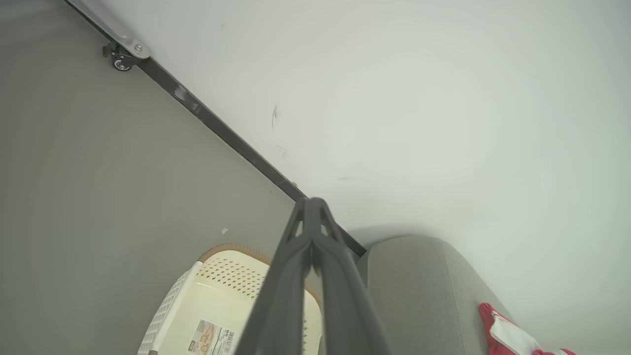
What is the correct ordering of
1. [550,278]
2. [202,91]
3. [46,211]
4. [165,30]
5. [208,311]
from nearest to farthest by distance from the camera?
1. [46,211]
2. [208,311]
3. [165,30]
4. [202,91]
5. [550,278]

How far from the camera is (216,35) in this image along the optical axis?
0.50 m

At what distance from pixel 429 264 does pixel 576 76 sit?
489mm

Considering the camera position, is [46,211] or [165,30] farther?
[165,30]

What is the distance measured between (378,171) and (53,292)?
2.112 feet

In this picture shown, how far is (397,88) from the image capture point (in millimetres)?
495

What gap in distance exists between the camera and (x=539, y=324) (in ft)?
3.09

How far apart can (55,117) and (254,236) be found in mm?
448

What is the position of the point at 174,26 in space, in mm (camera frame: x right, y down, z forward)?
(-299, -312, 502)

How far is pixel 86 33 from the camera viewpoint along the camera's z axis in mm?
502

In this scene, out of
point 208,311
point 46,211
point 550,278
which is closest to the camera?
point 46,211

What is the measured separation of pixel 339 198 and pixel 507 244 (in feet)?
1.69

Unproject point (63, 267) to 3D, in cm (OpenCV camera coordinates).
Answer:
(-36.4, 13.7, 33.2)

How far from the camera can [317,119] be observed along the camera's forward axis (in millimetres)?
579

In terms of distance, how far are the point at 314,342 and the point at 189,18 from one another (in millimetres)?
686

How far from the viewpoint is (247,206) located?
24.58 inches

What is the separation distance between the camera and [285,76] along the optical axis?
529 mm

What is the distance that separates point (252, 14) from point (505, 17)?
1.467 feet

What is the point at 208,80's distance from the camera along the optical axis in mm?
569

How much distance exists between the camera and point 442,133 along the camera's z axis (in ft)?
1.75

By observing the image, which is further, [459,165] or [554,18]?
[459,165]

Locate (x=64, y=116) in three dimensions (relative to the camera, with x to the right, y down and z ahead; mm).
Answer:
(-449, -102, 414)

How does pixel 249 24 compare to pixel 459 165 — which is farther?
pixel 459 165
